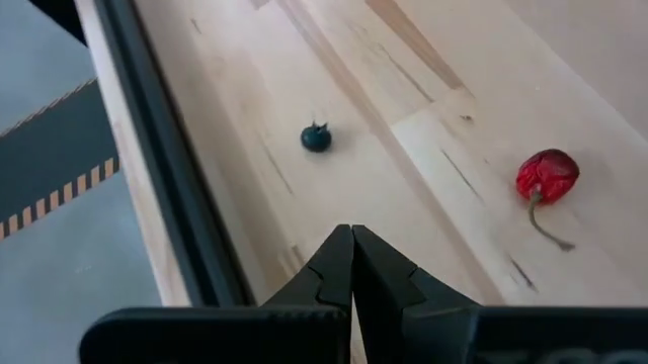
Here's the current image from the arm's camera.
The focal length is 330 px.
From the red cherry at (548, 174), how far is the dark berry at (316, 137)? 10.0cm
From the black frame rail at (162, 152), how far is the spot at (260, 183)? 5.3cm
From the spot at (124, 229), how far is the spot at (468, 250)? 135.6cm
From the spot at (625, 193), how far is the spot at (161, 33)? 27.0cm
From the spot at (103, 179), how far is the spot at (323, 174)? 142.4cm
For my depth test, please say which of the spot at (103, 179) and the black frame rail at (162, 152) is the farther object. the spot at (103, 179)
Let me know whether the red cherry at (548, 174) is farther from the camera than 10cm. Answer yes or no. yes
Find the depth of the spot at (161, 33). 21.9cm
